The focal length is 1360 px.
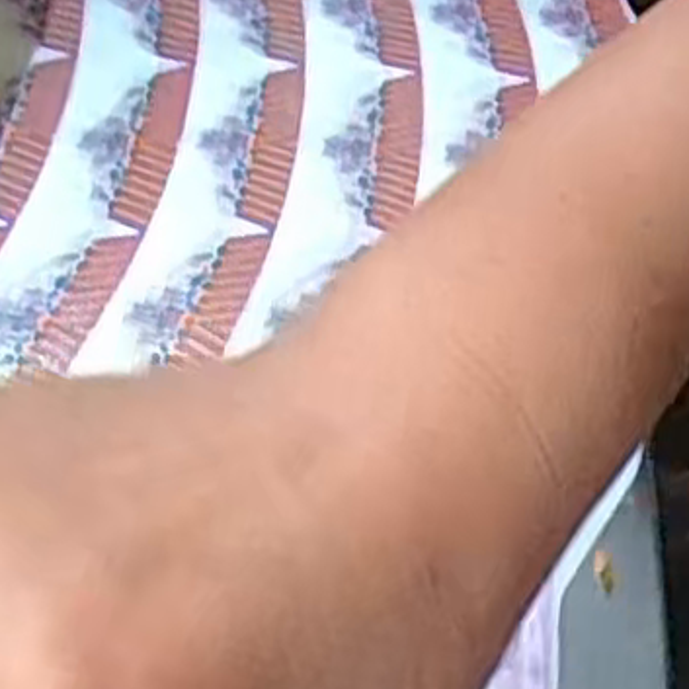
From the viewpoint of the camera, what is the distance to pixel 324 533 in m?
0.188

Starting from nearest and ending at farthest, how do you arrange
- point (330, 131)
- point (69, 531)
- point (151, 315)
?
point (69, 531) → point (151, 315) → point (330, 131)

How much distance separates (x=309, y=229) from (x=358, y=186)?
1.07 inches

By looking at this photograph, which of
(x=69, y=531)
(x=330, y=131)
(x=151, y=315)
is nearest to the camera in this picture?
(x=69, y=531)

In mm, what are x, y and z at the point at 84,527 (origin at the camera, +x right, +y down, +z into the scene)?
(-31, 22, 175)

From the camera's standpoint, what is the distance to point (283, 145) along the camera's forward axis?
493mm

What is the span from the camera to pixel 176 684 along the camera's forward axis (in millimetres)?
165

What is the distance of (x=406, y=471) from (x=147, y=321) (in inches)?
9.88

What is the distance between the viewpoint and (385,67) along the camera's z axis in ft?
1.693

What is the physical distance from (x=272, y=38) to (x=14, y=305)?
0.150 m

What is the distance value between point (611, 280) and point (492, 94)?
0.281 m

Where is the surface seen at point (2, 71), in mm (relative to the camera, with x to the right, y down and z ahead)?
(-125, -101, 514)

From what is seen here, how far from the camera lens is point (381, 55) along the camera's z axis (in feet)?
1.710

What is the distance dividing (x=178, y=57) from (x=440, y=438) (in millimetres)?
344

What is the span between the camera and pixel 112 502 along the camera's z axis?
180mm

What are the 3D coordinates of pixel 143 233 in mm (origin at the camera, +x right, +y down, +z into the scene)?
(-67, -38, 468)

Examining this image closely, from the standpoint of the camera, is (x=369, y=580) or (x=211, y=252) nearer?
(x=369, y=580)

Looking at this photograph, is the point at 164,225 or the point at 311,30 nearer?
the point at 164,225

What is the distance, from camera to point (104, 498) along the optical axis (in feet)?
0.593

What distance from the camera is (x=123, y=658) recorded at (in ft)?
0.535

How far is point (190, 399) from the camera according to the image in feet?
0.677

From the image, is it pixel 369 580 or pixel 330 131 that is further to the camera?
pixel 330 131

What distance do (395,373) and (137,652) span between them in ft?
0.215
